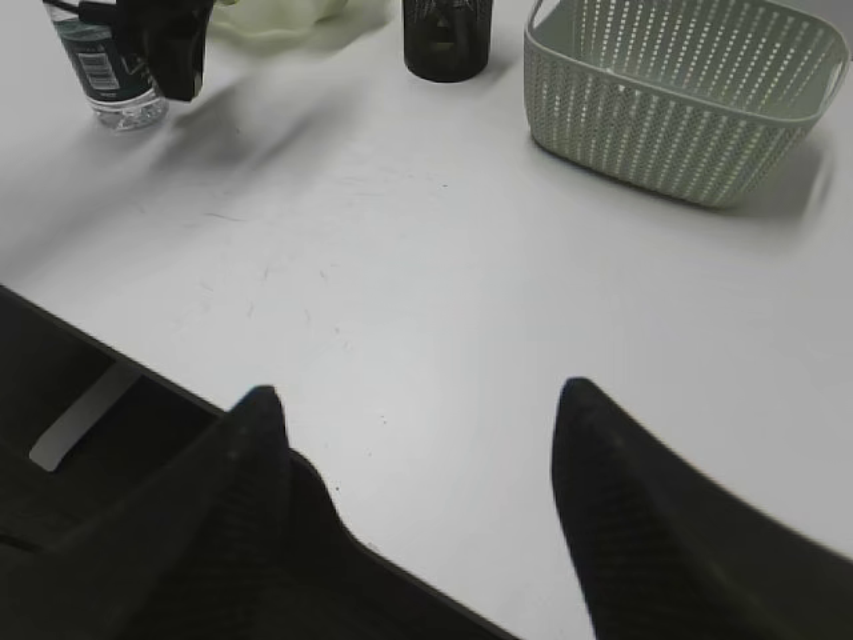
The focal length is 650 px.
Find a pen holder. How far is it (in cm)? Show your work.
Location: (447, 32)
Edges: (404, 41), (489, 41)
Span in pixels = 489 − 404 = 85 px
Real span ≈ 7.4 cm
Distance = focal length × real span / span in pixels = 650 × 7.4 / 85 = 56.6 cm
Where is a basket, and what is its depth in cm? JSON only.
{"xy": [680, 100], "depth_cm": 41.1}
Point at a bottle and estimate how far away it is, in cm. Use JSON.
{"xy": [108, 68], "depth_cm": 48.5}
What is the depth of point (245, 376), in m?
0.389
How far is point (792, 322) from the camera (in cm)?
41.2
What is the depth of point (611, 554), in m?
0.093
